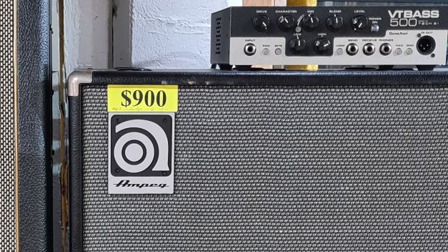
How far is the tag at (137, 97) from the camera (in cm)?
130.1
